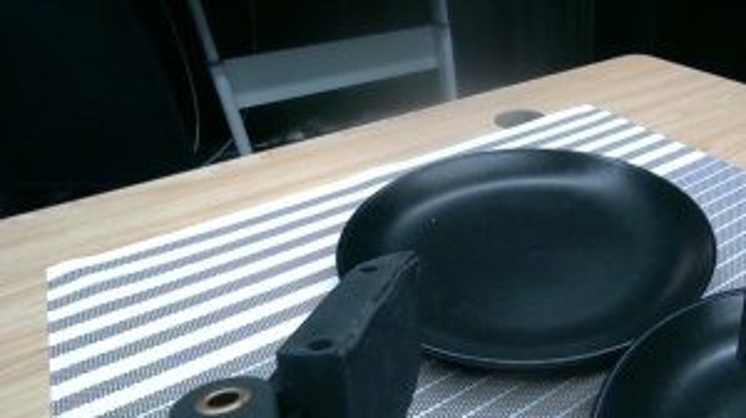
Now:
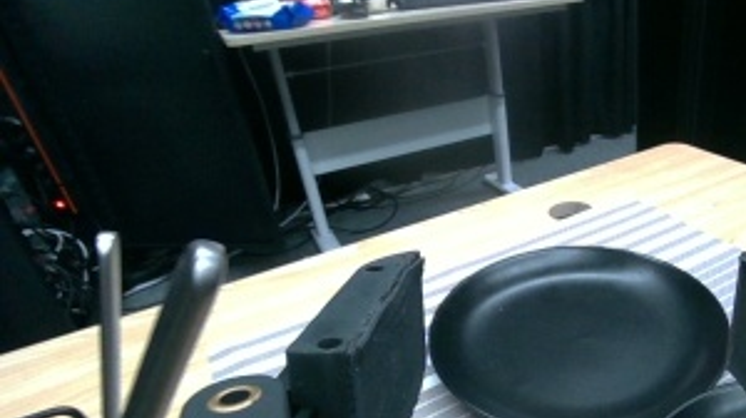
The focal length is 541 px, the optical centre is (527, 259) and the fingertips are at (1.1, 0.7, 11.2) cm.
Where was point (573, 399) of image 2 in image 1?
[522, 319]
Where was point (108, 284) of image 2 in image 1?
out of view
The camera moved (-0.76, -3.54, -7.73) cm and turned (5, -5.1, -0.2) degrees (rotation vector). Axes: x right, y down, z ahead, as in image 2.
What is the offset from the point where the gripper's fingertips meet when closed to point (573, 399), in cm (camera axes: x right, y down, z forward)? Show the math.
Match in image 1: (522, 319)
Lens distortion: small
Corrected for the turn = (522, 319) rotated by (-5, 5.1, 0.2) degrees = (570, 368)
Parallax in y = 368 - 399 = -31 px
Pixels from centre = 368 - 259 = 109 px
Depth = (focal length * move down - pixels from centre * move ahead) / parallax = (541 * (-3.54) - 109 * (-7.73)) / (-31) = (-1915.14 - (-842.57)) / (-31) = -1072.57 / (-31) = 34.6 cm
Right of the camera = (x - centre x) * depth / focal length = (573 - 527) * 34.6 / 541 = 2.9 cm
Down from the camera = (y - centre y) * depth / focal length = (399 - 259) * 34.6 / 541 = 9.0 cm
From the fingertips = (right, down, depth) - fingertips = (2.9, 9.0, 34.6) - (1.1, 0.7, 11.2) = (1.8, 8.3, 23.4) cm
If I closed now, would that point be between the fingertips? no
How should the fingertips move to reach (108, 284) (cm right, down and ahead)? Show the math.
Match in image 1: out of view, so can't triangulate
Estimated depth ≈ 16.1 cm
Right of the camera = (x - centre x) * depth / focal length = (108 - 527) * 16.1 / 541 = -12.5 cm
Down from the camera = (y - centre y) * depth / focal length = (284 - 259) * 16.1 / 541 = 0.7 cm
From the fingertips = (right, down, depth) - fingertips = (-12.5, 0.7, 16.1) - (1.1, 0.7, 11.2) = (-13.6, 0.0, 4.9) cm
If I closed now, would that point be between the fingertips? no
